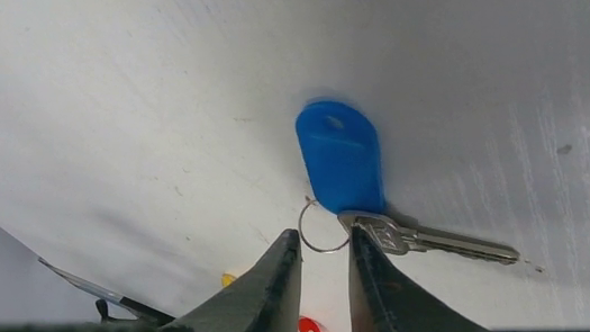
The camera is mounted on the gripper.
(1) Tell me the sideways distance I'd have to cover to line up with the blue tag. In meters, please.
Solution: right: 0.003
